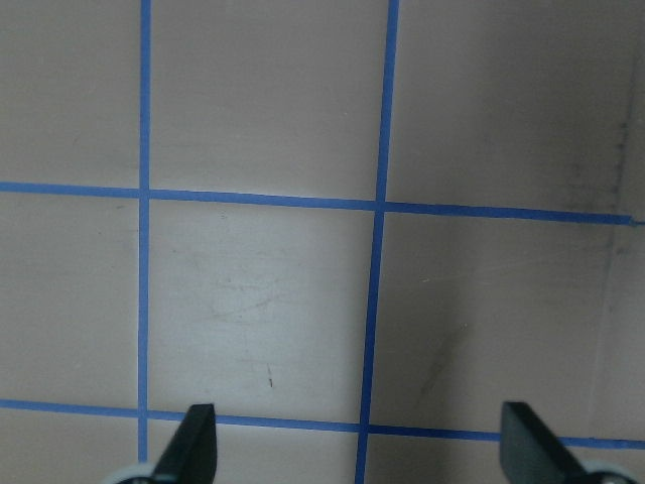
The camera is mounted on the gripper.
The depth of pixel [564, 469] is 11.0 cm.
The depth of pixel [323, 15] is 45.3 cm.
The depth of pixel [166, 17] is 45.7 cm.
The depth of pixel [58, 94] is 47.0 cm.
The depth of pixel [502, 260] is 47.8 cm.
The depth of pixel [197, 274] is 48.9 cm.
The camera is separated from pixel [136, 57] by 46.3 cm.
